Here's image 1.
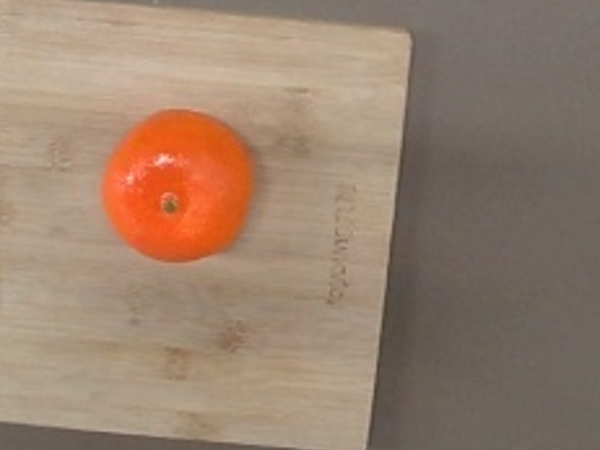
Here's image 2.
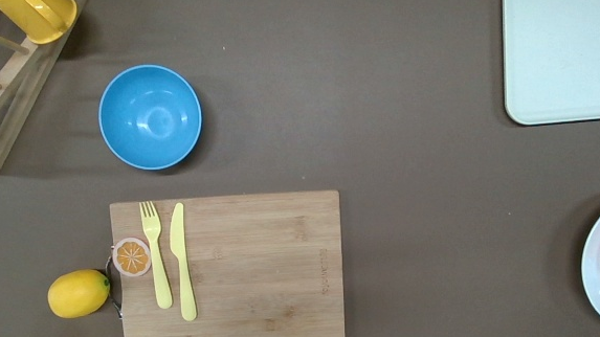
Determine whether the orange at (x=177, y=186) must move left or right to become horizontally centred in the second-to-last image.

right

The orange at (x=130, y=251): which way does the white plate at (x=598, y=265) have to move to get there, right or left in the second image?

left

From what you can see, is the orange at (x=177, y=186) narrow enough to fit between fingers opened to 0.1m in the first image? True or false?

true

